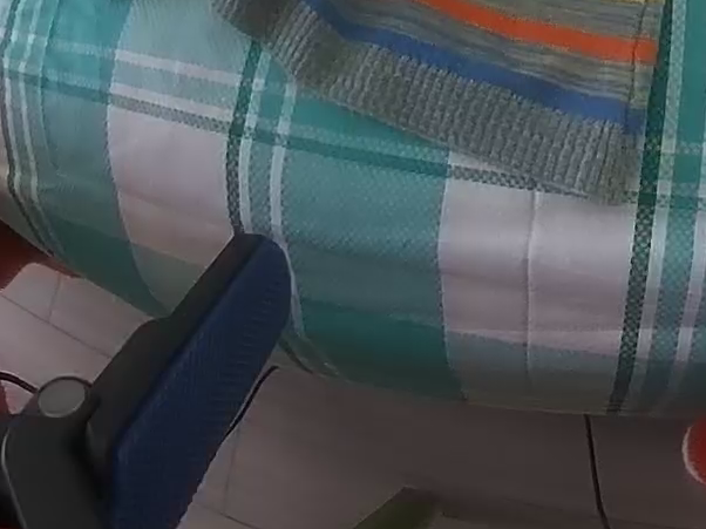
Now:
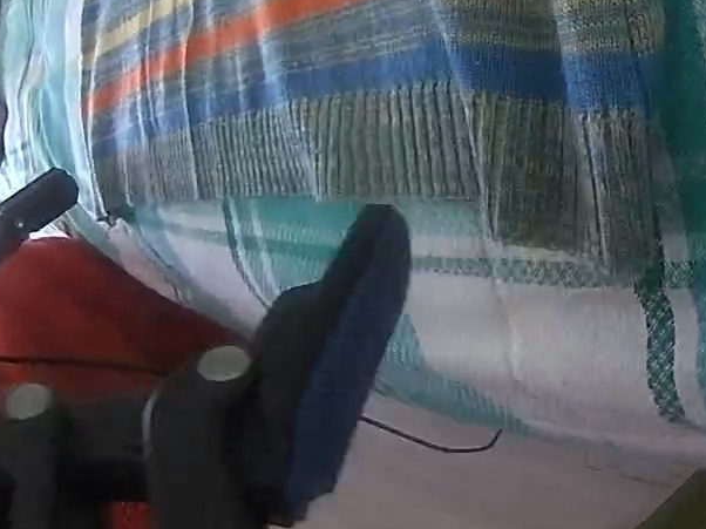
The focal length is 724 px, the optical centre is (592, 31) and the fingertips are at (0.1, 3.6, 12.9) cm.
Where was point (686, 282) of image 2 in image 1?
[668, 205]
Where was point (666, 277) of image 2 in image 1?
[657, 201]
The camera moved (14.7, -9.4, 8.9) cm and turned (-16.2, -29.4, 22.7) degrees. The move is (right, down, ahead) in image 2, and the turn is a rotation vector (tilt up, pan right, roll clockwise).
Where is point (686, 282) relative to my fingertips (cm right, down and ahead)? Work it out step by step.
Same point in image 1: (668, 205)
Lens distortion: small
Without the rotation = (668, 205) rotated by (16.2, 29.4, -22.7) degrees = (1127, -124)
Shift in x = 1127 − 686 = 441 px
Pixels from centre = 1127 − 592 = 535 px
Depth = (focal length × move right − pixels from centre × move ahead) ÷ shift = (724 × 14.7 − 535 × 8.9) ÷ 441 = (10642.8 − 4761.5) ÷ 441 = 5881.3 ÷ 441 = 13.3 cm
Right of the camera ≈ 1.8 cm
Down from the camera ≈ 4.8 cm
Offset = (right, down, depth) − fingertips = (1.8, 4.8, 13.3) − (0.1, 3.6, 12.9) = (1.7, 1.2, 0.4) cm
Between the fingers? maybe
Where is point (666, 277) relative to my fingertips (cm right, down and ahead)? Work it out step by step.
Same point in image 1: (657, 201)
Lens distortion: small
Without the rotation = (657, 201) rotated by (16.2, 29.4, -22.7) degrees = (1110, -123)
Shift in x = 1110 − 666 = 444 px
Pixels from centre = 1110 − 592 = 518 px
Depth = (focal length × move right − pixels from centre × move ahead) ÷ shift = (724 × 14.7 − 518 × 8.9) ÷ 444 = (10642.8 − 4610.2) ÷ 444 = 6032.6 ÷ 444 = 13.6 cm
Right of the camera ≈ 1.4 cm
Down from the camera ≈ 4.8 cm
Offset = (right, down, depth) − fingertips = (1.4, 4.8, 13.6) − (0.1, 3.6, 12.9) = (1.3, 1.2, 0.7) cm
Between the fingers? maybe
